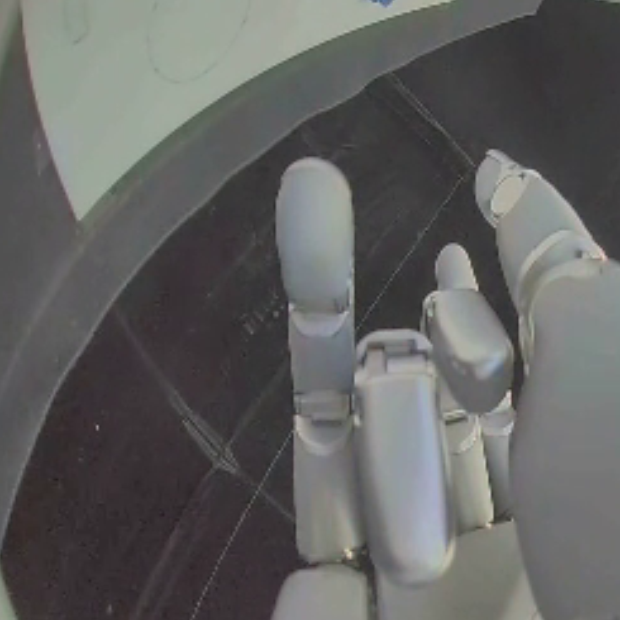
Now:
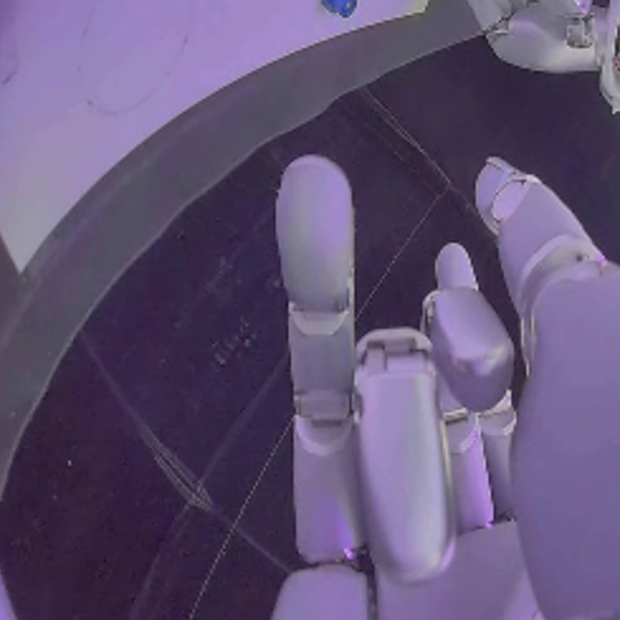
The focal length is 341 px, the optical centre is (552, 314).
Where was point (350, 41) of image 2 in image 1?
[387, 28]
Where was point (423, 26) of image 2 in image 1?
[453, 14]
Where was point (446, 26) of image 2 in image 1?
[473, 14]
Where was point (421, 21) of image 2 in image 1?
[451, 9]
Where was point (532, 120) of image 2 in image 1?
[555, 106]
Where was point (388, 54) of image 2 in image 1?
[420, 40]
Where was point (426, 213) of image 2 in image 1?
[450, 195]
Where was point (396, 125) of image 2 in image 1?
[421, 109]
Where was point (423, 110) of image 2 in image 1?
[448, 95]
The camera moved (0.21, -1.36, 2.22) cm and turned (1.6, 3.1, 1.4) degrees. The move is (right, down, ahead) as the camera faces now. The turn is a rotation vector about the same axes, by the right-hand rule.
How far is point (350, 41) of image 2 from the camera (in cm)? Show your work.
Match in image 1: (387, 28)
Lens distortion: too large to triangulate
Estimated depth: about 23.9 cm
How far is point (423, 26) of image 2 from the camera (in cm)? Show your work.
Match in image 1: (453, 14)
Lens distortion: too large to triangulate
Estimated depth: about 34.8 cm
